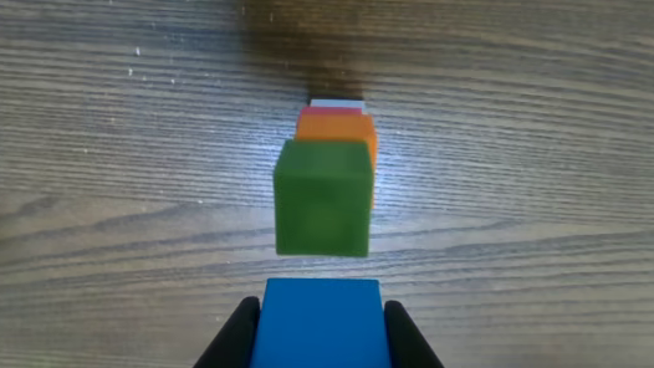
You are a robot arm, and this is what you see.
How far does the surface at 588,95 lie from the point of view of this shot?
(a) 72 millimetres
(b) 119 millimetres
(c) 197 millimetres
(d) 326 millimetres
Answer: (c)
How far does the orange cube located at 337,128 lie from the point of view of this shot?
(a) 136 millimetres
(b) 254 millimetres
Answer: (a)
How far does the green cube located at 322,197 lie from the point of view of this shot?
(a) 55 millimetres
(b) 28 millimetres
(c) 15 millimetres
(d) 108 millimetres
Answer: (d)
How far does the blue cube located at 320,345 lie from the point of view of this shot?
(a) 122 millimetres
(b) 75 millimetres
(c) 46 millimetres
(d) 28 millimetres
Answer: (b)
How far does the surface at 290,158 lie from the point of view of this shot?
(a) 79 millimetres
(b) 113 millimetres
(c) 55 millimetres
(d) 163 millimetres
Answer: (b)
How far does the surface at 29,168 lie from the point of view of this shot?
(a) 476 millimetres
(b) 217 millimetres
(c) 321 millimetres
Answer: (b)
